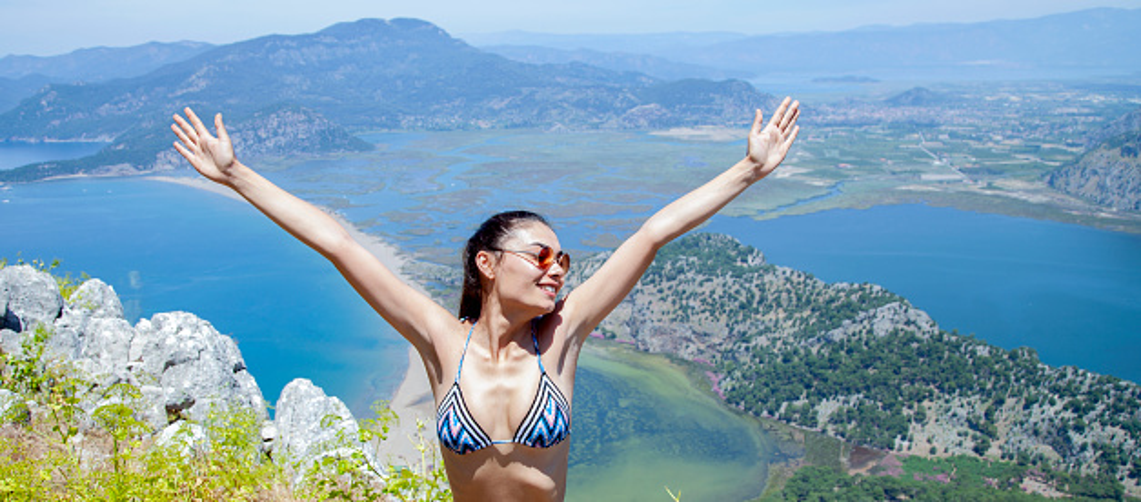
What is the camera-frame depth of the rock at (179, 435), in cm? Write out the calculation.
Edge pixels: (159, 433), (208, 449)
Physical size across the line of sight ≈ 36.0 cm
Apparent size = sqrt((208 - 159)^2 + (449 - 433)^2) = 52 px
Focal length ≈ 770 px
Depth = focal length * physical size / apparent size = 770 * 36.0 / 52 = 533.1 cm
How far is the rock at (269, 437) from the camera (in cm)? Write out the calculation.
Edge pixels: (269, 421), (269, 453)
Physical size across the line of sight ≈ 30.9 cm
Apparent size = 453 - 421 = 32 px
Depth = focal length * physical size / apparent size = 770 * 30.9 / 32 = 743.5 cm
